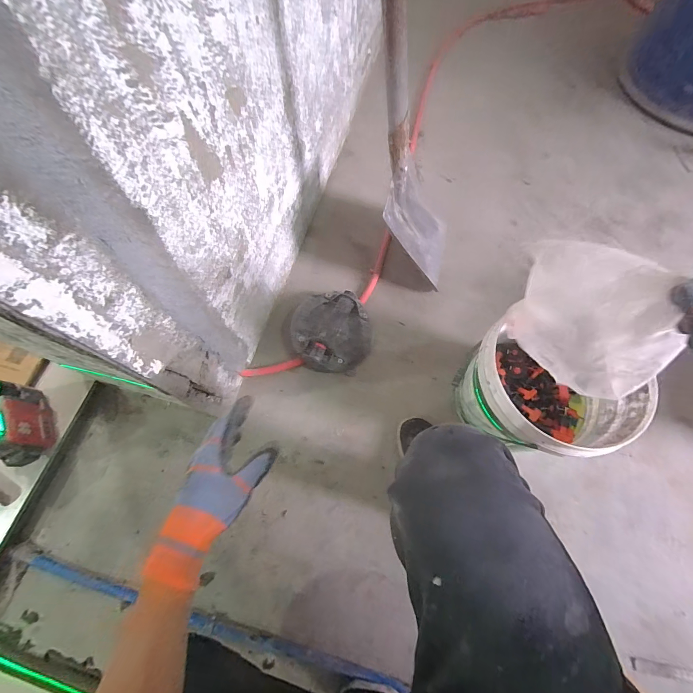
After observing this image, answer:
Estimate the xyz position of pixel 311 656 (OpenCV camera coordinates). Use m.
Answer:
(-0.056, 0.502, 0.543)

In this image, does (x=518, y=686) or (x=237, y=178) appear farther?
(x=237, y=178)

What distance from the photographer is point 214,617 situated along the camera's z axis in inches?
22.72

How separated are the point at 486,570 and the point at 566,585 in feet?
0.217

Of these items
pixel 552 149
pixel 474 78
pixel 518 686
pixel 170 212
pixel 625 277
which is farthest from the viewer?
pixel 474 78

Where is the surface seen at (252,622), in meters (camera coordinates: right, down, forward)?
(-0.161, 0.473, 0.575)

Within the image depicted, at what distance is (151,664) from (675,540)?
86.9cm

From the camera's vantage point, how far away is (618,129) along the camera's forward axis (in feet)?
3.331

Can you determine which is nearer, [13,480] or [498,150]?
[13,480]

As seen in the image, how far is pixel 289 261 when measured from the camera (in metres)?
0.822

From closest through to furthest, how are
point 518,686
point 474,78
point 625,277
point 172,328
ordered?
point 518,686 < point 625,277 < point 172,328 < point 474,78

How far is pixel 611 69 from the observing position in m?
1.101

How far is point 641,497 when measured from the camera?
0.657 meters

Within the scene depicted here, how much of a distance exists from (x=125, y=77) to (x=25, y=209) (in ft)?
0.484

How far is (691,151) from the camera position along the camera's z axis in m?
0.947

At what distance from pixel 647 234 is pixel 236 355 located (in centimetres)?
107.5

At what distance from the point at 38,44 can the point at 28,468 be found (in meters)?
0.685

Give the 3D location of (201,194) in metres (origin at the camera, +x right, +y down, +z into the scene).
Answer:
(-0.189, -0.198, 0.437)

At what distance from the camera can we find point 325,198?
0.908m

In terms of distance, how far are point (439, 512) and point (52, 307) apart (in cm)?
35.8

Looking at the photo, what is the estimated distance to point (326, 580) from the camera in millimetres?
602

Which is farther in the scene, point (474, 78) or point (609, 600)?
point (474, 78)

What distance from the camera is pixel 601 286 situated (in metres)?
0.367
